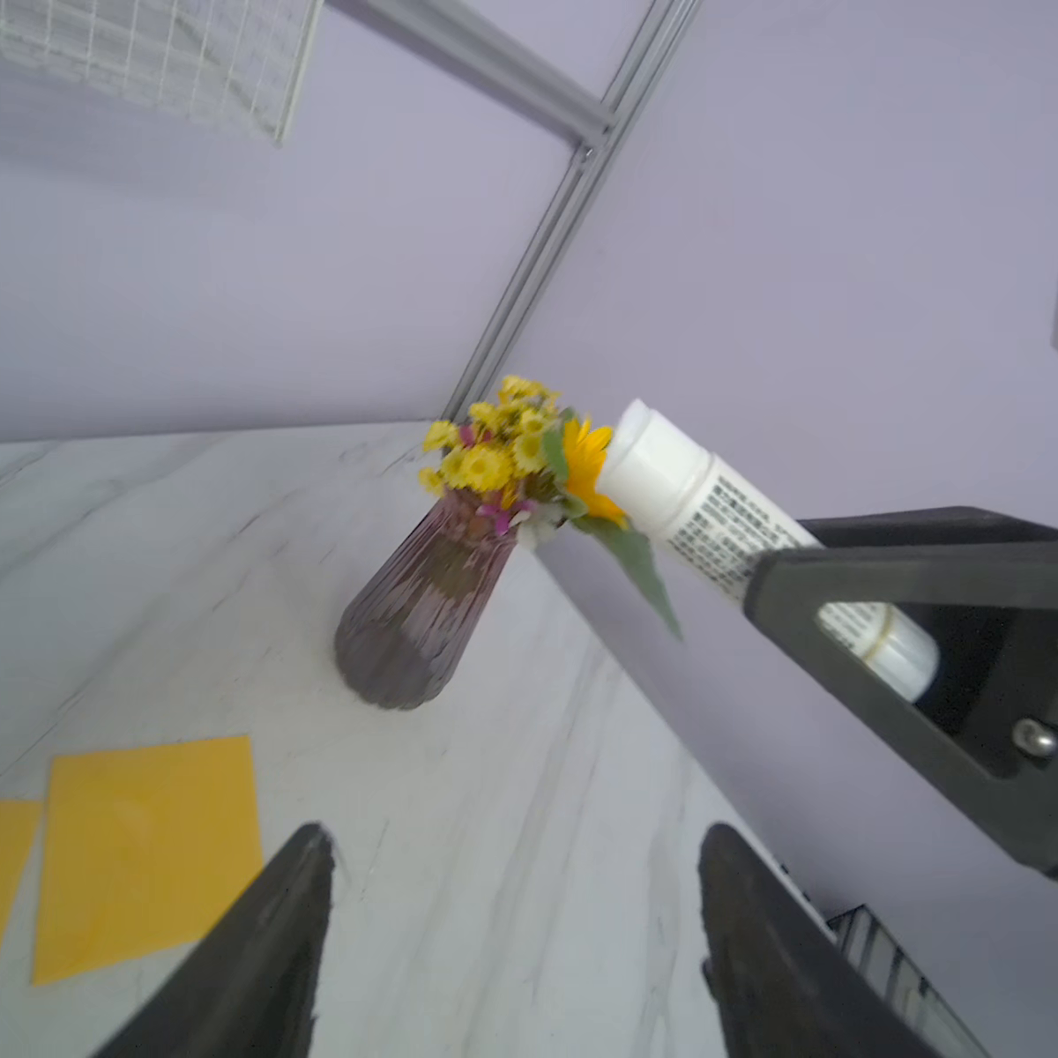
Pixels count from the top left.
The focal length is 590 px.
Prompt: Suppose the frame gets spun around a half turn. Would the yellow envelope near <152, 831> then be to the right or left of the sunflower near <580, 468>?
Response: right

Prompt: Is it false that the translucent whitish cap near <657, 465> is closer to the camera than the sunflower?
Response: no

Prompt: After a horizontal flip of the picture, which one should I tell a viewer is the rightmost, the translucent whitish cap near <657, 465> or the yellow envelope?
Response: the yellow envelope

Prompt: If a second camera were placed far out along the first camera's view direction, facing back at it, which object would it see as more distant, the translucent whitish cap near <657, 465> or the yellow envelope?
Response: the translucent whitish cap

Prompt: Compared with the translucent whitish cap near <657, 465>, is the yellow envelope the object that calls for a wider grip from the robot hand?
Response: yes

